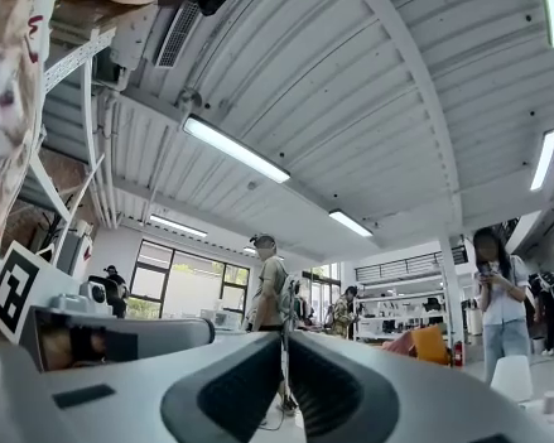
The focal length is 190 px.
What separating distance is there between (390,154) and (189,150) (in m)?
2.643

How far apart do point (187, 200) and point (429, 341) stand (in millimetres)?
4430

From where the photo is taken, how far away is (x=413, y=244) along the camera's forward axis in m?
3.942

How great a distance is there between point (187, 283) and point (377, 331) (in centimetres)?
528.5

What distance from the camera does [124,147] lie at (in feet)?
7.561

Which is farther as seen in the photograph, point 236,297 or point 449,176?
point 236,297

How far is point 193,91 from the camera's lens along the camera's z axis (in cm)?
135.8

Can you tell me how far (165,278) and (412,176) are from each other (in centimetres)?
617.2

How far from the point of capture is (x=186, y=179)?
2966mm

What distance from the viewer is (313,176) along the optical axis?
270.5 cm

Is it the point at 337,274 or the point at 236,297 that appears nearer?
the point at 236,297

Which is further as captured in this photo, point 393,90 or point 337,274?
point 337,274

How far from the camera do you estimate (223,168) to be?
2.702 meters

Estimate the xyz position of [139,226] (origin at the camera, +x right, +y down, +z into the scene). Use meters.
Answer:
(-3.718, 0.082, 4.518)

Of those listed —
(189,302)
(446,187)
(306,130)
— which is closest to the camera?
(306,130)

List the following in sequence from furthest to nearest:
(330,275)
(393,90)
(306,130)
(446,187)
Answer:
(330,275) > (446,187) > (306,130) > (393,90)

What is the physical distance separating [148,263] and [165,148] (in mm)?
3821

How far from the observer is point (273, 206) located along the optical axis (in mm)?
3532

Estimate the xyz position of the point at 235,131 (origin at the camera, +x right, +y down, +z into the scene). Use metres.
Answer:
(-0.490, -1.061, 2.130)

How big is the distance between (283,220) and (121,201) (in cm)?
370.9

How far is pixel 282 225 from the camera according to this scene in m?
4.190

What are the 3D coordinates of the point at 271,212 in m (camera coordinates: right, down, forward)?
(-0.099, -0.176, 3.737)

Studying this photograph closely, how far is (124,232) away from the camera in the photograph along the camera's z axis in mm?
4361
